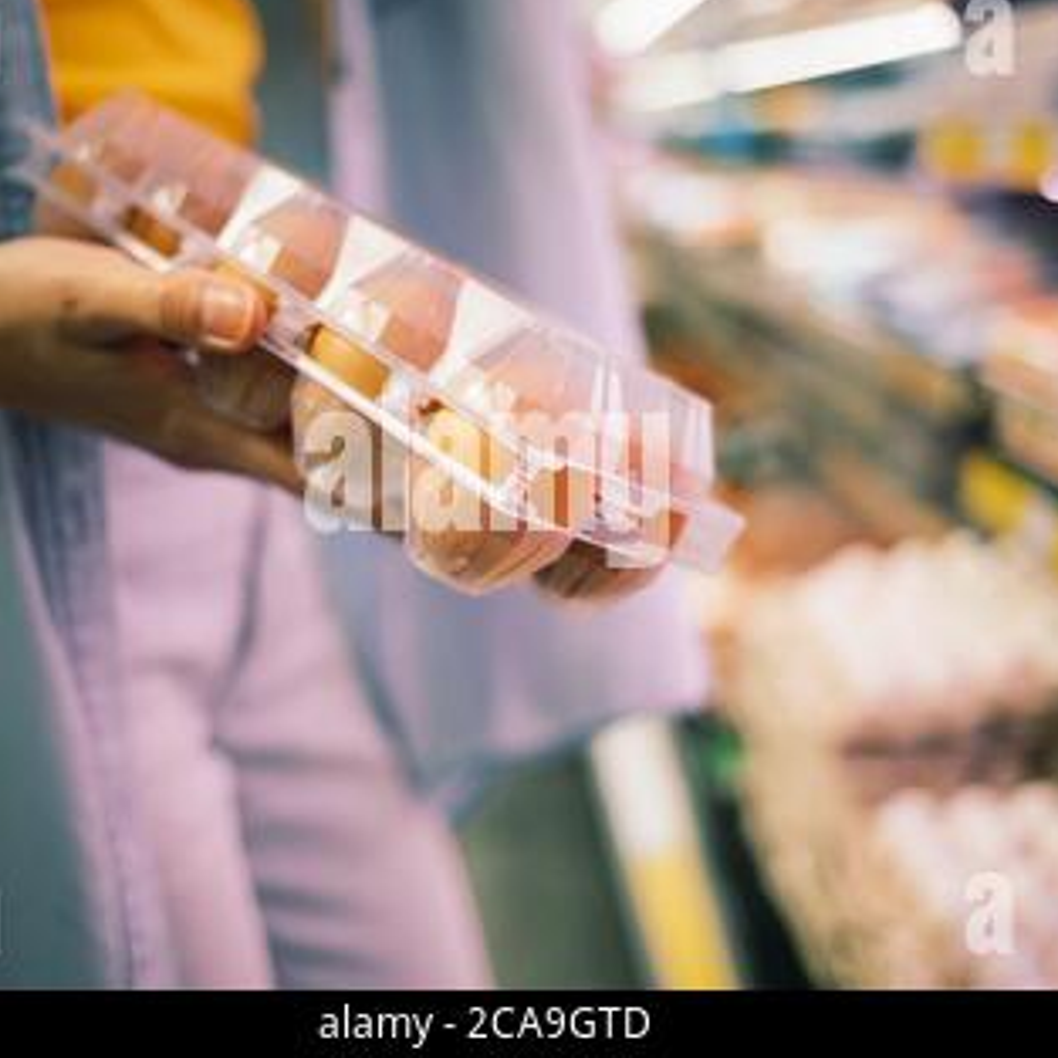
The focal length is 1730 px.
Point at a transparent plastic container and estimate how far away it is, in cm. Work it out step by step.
Location: (403, 373)
Edge pixels: (38, 130), (714, 562)
Size in pixels = √((714 − 38)² + (562 − 130)²) = 802 px
Physical size ≈ 23.0 cm
Distance from the camera = focal length × physical size ÷ size in pixels = 1730 × 23.0 ÷ 802 = 49.6 cm
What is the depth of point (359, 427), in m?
0.493
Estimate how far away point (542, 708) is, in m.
0.718
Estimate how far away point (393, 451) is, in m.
0.492
